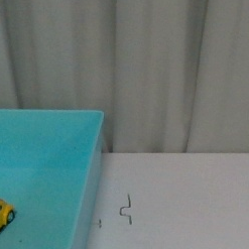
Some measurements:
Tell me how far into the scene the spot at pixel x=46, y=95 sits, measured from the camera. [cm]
61.1 centimetres
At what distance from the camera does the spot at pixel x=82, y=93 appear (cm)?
61.0 centimetres
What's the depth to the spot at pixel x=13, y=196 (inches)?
22.2 inches
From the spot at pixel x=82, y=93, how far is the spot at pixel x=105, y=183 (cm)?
14.2 centimetres
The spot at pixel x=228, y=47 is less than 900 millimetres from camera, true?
yes
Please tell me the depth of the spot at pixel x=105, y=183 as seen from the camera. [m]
0.620 metres
